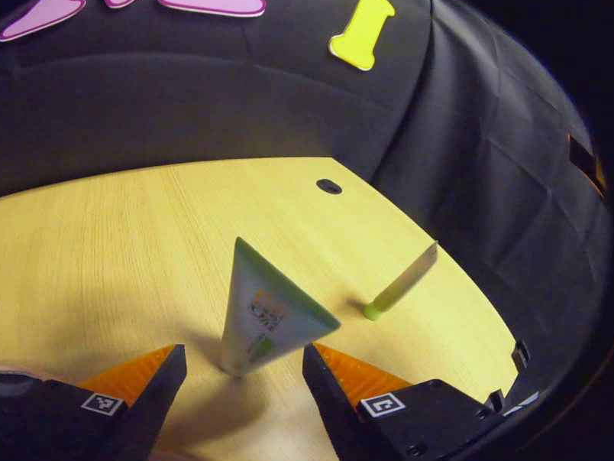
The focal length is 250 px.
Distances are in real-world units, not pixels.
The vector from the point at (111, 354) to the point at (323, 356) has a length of 17.7cm.
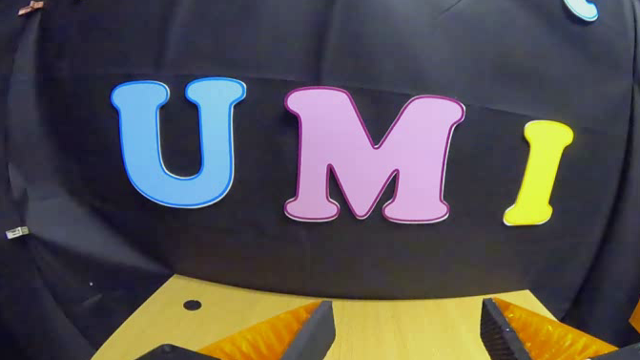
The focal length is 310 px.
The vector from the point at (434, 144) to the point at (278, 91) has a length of 35.2cm.
